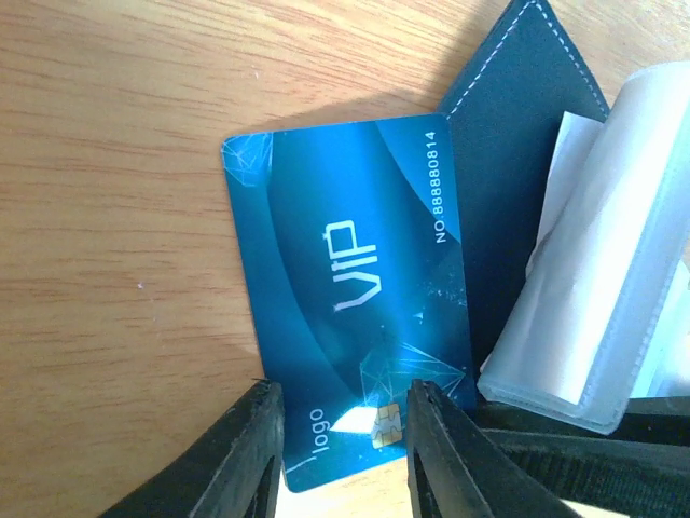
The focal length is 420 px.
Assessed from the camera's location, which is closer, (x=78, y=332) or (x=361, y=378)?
(x=78, y=332)

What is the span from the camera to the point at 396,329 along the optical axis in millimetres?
102

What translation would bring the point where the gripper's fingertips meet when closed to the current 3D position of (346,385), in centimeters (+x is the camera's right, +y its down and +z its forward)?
(0.1, -0.3, 0.4)

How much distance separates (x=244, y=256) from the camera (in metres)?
0.090

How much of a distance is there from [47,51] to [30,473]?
0.241ft

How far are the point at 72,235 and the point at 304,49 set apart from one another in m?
0.061

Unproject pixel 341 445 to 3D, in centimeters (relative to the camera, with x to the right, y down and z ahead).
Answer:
(0.0, 4.6, 10.1)

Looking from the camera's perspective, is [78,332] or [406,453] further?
[406,453]

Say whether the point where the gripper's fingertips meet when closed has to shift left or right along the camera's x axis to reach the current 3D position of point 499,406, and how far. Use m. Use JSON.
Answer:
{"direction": "right", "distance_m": 0.039}

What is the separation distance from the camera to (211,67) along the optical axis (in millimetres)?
84

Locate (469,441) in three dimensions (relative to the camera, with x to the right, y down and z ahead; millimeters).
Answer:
(20, 29, 64)

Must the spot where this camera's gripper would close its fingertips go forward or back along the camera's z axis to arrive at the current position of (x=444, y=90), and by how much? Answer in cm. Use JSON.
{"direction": "forward", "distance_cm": 2.1}

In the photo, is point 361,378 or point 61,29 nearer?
point 61,29

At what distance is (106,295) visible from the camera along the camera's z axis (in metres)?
0.078

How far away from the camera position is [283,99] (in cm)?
9.2

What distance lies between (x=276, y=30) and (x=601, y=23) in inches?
5.05

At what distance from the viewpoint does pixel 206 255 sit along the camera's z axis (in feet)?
0.285

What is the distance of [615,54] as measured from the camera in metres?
0.157

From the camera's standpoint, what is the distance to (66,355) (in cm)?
7.6

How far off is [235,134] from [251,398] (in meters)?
0.053

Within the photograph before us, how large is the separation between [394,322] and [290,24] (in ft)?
0.234

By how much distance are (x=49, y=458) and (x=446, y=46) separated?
13.0 cm

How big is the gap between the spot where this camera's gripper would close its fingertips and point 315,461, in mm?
17

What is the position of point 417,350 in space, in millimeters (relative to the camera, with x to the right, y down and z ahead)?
(19, 23, 105)

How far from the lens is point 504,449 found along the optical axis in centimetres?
8.7
